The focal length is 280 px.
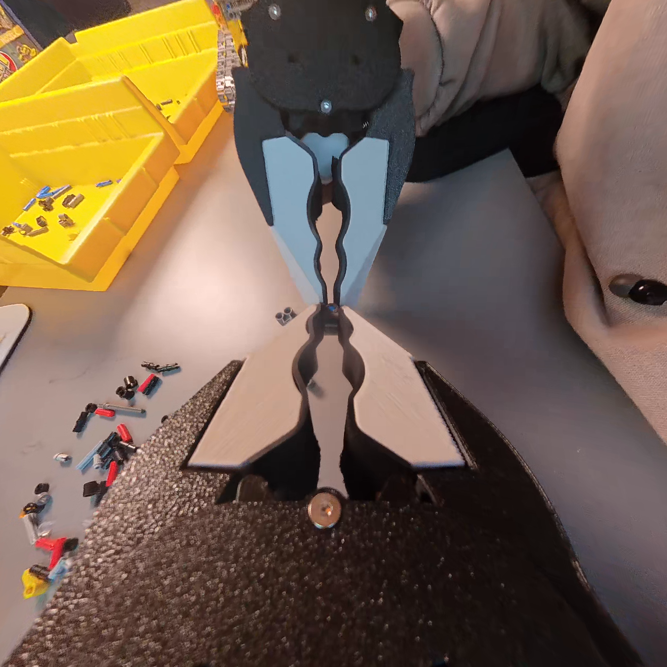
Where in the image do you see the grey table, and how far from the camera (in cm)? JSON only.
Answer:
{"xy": [202, 289], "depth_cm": 27.0}

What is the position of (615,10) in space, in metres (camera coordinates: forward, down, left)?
(0.147, -0.170, -0.148)

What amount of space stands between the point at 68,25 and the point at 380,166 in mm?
944

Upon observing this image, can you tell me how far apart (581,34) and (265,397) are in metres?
0.339

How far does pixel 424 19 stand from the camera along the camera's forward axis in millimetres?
188

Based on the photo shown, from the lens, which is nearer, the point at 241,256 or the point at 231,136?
the point at 241,256

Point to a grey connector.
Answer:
[285, 314]

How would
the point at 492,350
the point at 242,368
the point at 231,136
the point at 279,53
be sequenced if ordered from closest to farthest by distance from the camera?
1. the point at 242,368
2. the point at 279,53
3. the point at 492,350
4. the point at 231,136

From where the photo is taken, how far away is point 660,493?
136 mm

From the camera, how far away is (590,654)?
0.123ft

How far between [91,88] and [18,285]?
0.236 m

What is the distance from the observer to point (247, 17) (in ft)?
0.419

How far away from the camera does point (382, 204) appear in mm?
147

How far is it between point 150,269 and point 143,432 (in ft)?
0.578

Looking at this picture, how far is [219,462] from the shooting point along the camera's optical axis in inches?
2.52

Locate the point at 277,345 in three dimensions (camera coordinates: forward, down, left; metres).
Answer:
(0.102, 0.005, 0.021)

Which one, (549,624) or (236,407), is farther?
(236,407)

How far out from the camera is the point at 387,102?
13.9 cm

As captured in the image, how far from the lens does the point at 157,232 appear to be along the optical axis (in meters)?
0.329
